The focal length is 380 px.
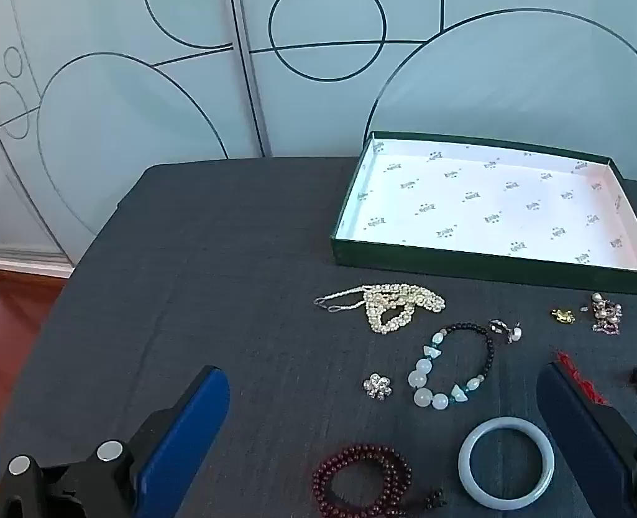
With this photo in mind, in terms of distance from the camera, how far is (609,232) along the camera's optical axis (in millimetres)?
339

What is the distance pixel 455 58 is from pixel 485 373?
0.372 meters

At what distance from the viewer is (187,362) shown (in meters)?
0.318

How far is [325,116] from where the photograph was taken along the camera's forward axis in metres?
0.512

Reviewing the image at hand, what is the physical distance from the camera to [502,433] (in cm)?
23.0

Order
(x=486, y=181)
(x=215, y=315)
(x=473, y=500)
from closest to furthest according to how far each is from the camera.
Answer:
(x=473, y=500) < (x=215, y=315) < (x=486, y=181)

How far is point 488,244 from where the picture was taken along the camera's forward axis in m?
0.358

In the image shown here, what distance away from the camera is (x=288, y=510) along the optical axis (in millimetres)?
221

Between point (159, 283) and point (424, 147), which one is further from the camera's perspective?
point (424, 147)

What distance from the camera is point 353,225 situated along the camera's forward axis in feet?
1.323

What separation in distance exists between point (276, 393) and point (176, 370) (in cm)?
9.8

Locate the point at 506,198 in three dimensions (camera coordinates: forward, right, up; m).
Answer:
(0.403, 0.218, 0.073)

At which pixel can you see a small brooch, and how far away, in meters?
[376, 385], 0.272 meters

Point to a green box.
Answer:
(494, 275)

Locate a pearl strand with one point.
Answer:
(388, 306)

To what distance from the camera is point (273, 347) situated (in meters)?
0.317

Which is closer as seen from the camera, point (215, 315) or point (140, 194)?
point (215, 315)

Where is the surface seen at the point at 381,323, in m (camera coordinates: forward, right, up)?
(0.317, 0.053, -0.054)

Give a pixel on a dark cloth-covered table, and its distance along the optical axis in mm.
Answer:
[230, 282], 377 mm

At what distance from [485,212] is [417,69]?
20.5cm

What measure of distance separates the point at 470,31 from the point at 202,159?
458 mm

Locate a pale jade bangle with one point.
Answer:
[506,462]
